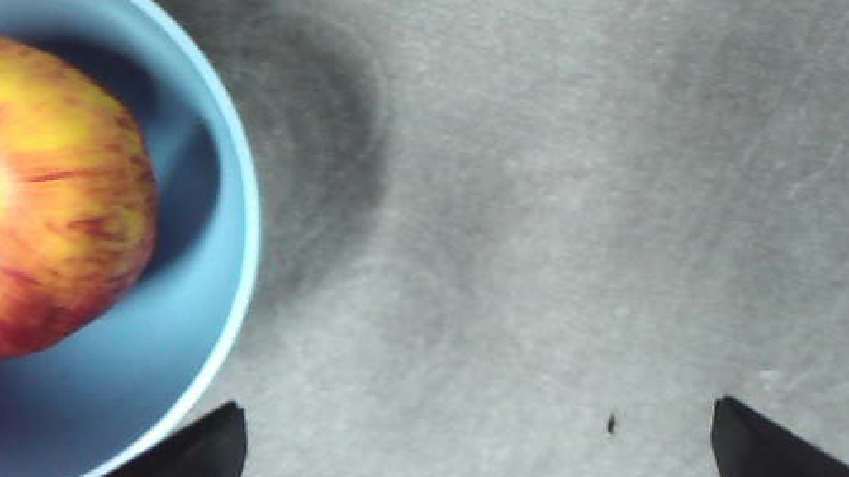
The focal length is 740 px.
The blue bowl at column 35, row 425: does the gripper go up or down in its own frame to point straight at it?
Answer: down
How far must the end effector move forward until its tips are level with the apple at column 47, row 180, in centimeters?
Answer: 4
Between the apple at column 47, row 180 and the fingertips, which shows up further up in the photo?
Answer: The apple at column 47, row 180
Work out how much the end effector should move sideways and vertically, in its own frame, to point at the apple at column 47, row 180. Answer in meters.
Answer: left: 0.08 / up: 0.03
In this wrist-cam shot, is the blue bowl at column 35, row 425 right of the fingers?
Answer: No
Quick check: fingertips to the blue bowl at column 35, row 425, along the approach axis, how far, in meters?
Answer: 0.04
